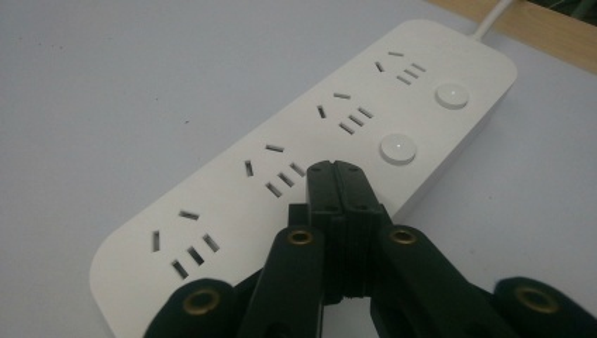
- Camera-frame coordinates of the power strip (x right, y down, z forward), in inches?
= (1.6, -0.9, 5.3)
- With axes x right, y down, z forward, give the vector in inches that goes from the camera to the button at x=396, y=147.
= (1.6, -0.3, 4.9)
